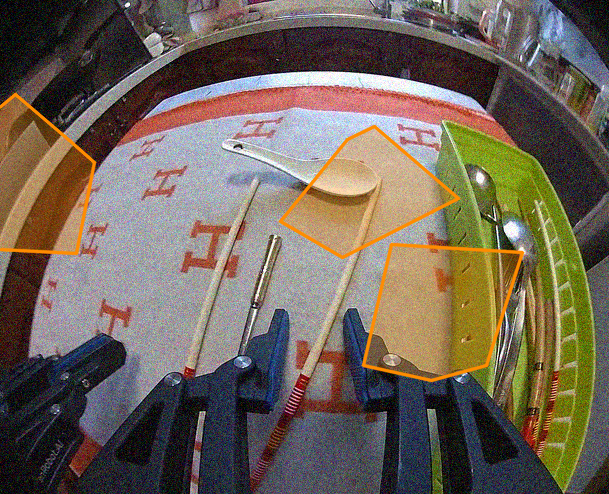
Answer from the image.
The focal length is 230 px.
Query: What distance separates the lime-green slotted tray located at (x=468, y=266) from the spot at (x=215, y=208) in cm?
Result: 18.1
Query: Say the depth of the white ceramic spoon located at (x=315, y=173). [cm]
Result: 17.0
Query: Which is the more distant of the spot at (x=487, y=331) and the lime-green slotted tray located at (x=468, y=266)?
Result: lime-green slotted tray located at (x=468, y=266)
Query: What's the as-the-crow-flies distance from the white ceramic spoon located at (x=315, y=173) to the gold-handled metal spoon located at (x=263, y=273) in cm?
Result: 8.7
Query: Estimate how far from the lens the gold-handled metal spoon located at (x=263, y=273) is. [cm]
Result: 13.8
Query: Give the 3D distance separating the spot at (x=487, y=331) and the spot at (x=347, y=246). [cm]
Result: 9.8
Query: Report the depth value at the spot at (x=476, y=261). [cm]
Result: 10.1
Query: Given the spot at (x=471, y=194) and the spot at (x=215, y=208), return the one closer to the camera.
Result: spot at (x=471, y=194)
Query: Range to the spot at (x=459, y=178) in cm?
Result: 12.6
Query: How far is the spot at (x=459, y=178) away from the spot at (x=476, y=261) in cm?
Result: 6.0
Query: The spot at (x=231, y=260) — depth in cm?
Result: 14.8
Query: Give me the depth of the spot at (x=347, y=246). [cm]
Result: 14.9
